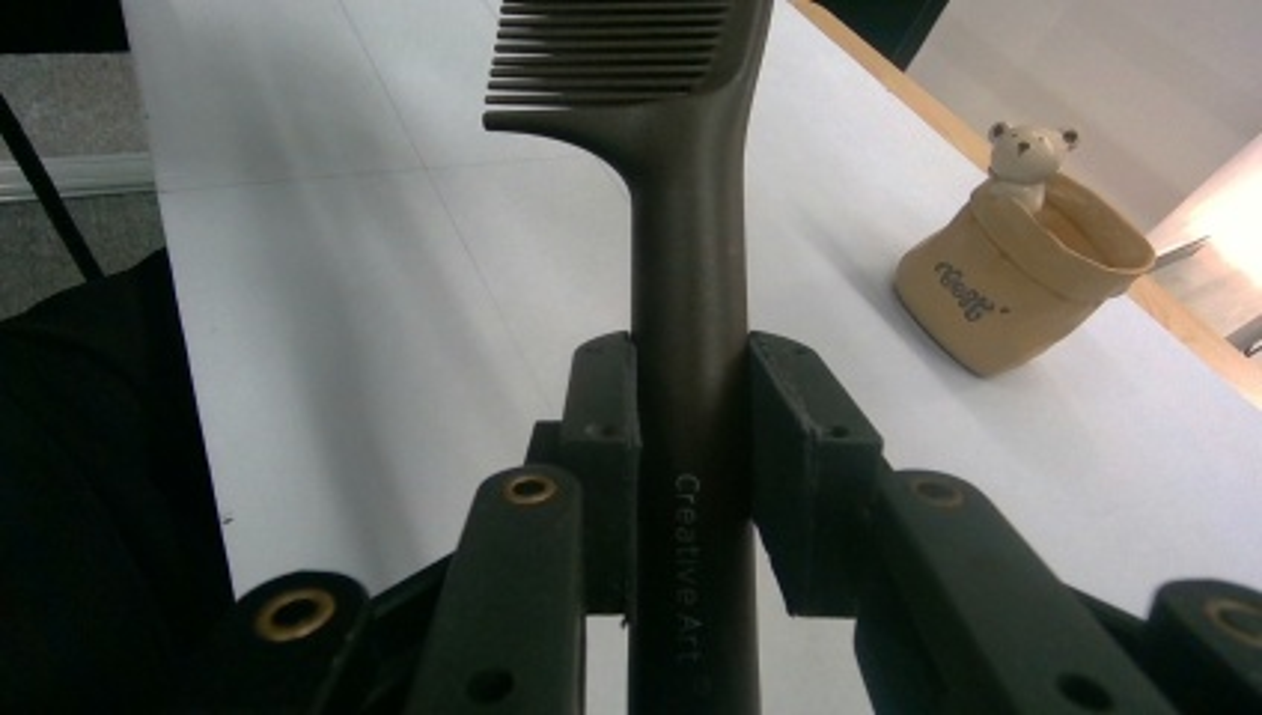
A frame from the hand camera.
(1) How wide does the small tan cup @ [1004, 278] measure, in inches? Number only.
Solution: 3.9
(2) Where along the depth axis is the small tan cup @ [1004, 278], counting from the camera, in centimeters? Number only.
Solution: 28.7
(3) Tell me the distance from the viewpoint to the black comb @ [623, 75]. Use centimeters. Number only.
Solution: 9.5
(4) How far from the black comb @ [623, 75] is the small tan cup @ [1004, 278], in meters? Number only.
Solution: 0.255
